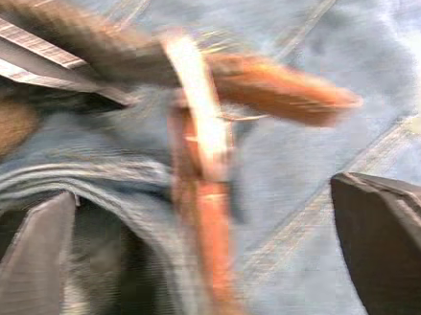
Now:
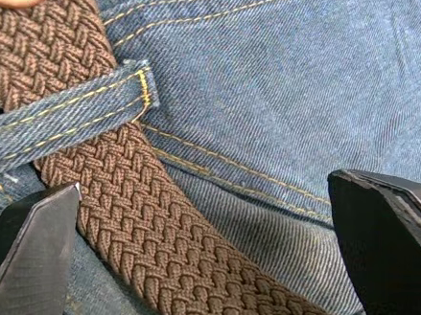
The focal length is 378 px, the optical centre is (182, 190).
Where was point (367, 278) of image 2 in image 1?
on the gripper
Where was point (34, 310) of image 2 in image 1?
on the gripper
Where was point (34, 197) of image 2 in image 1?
on the gripper
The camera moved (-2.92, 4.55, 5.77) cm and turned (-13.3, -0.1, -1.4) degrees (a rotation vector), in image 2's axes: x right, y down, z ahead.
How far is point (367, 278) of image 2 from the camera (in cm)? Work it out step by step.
Same point in image 1: it moves with the camera, so can't triangulate
Depth by eye ≈ 7.9 cm
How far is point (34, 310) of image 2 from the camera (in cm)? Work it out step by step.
Same point in image 1: it moves with the camera, so can't triangulate
Depth by eye ≈ 6.9 cm
